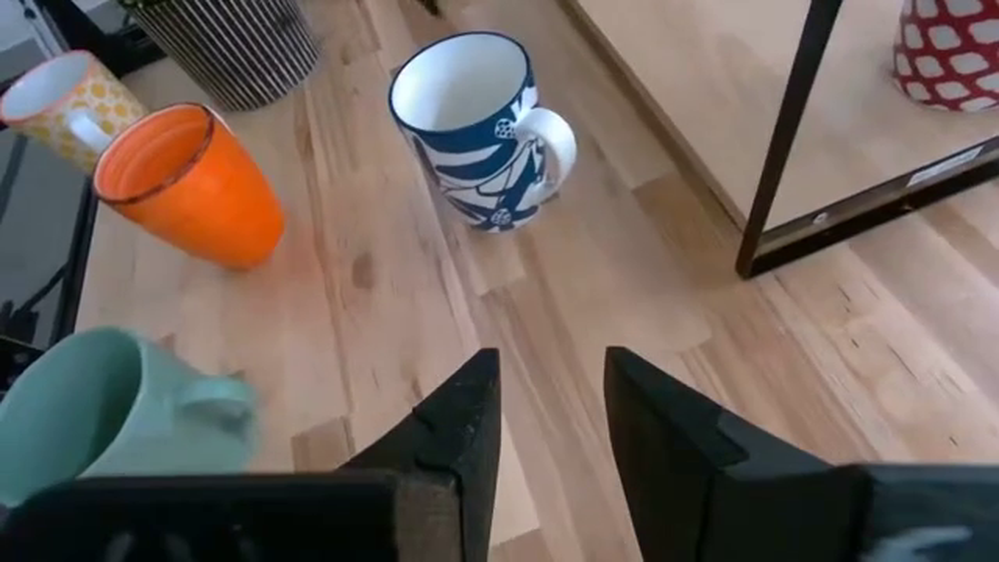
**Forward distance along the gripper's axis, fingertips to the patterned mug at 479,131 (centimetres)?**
Estimated 18.3 cm.

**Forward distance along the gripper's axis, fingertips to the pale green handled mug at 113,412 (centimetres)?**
Estimated 15.5 cm.

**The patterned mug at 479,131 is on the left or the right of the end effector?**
Hmm, left.

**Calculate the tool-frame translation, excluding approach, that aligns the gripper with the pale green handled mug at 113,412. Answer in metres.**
Move 0.246 m left and 0.121 m down.

